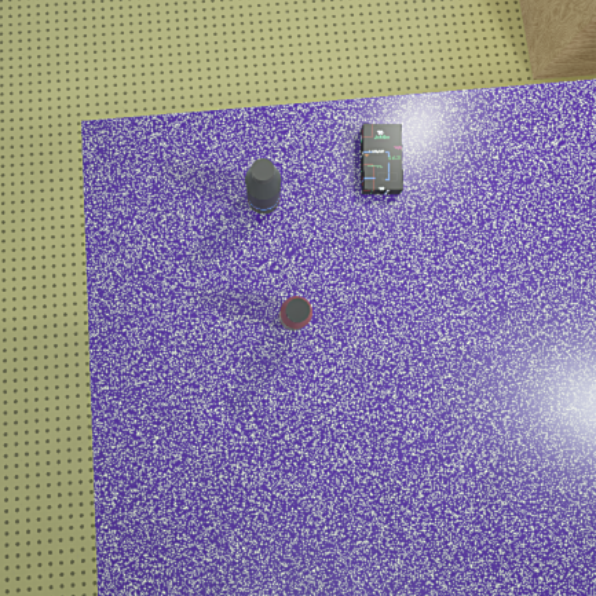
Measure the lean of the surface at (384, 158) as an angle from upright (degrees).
approximately 90 degrees
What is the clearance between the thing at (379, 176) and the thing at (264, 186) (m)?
approximately 0.124 metres
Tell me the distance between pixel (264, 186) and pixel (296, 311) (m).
approximately 0.171 metres
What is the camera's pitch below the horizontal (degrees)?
approximately 82 degrees
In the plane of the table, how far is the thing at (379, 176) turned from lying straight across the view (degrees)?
approximately 90 degrees
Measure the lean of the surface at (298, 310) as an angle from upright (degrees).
approximately 90 degrees
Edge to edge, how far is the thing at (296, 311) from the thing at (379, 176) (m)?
approximately 0.193 metres
